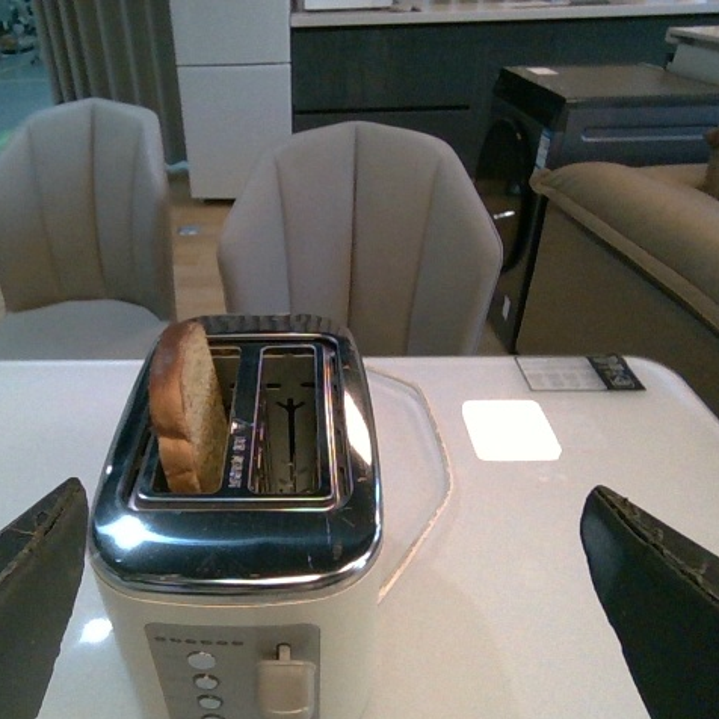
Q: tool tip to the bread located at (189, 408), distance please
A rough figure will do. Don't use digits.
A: Twenty-four centimetres.
